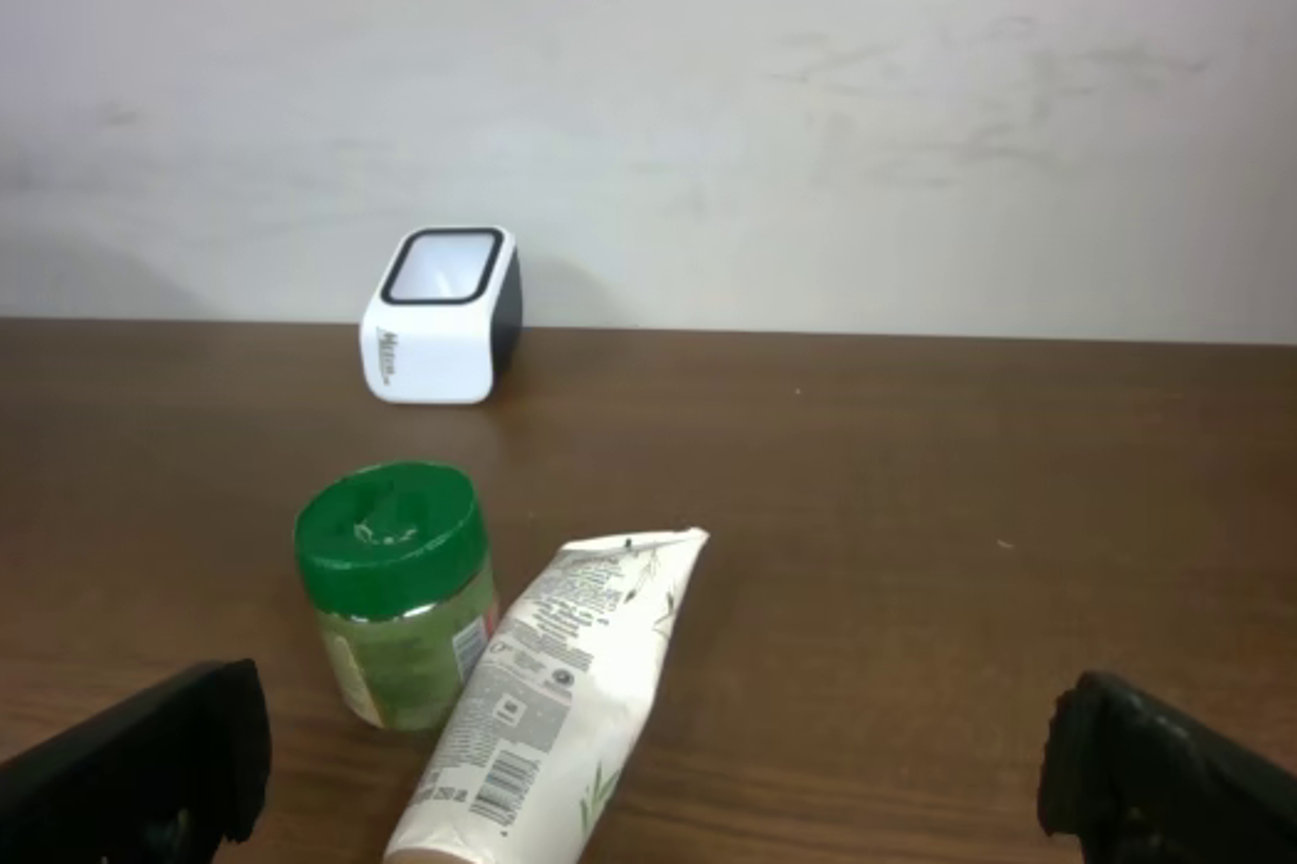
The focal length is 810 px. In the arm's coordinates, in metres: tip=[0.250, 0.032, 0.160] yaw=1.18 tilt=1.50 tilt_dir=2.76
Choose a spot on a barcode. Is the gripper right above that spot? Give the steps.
Barcode: at (491, 781)
Going straight down, the gripper lands: below the image
Gap right in the image ≈ -0.053 m
Gap up in the image ≈ 0.087 m
Image right, in the arm's axes = (cos(yaw), sin(yaw)) = (cos(1.18), sin(1.18)) = (0.381, 0.925)
Image up, in the arm's axes = (-sin(yaw), cos(yaw)) = (-0.925, 0.381)
Move = gap right · image right + gap up · image up = -0.053 · (0.381, 0.925) + 0.087 · (-0.925, 0.381) = (-0.101, -0.016) m
Target = tip + move = (0.250, 0.032) + (-0.101, -0.016) = (0.149, 0.016) m
Distance to move = √((-0.101)² + (-0.016)²) = 0.102 m
Lined up (within 0.02 m)? 0.102 ≥ 0.02, so no
